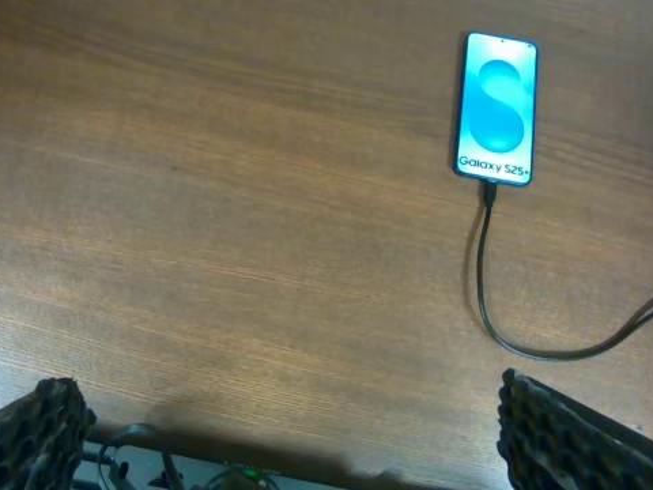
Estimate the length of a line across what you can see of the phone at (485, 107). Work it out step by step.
Real span: about 7.5 cm
Endpoints: (460, 105), (534, 112)
Apparent span = sqrt((534 - 460)^2 + (112 - 105)^2) = 74 px
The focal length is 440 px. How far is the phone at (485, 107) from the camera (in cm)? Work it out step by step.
Distance = focal length * real span / apparent span = 440 * 7.5 / 74 = 44.6 cm
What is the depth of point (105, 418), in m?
0.347
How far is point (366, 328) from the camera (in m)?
0.381
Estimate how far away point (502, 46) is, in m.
0.445
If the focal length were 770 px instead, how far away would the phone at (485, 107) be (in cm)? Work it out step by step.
Distance = focal length * real span / apparent span = 770 * 7.5 / 74 = 78.0 cm
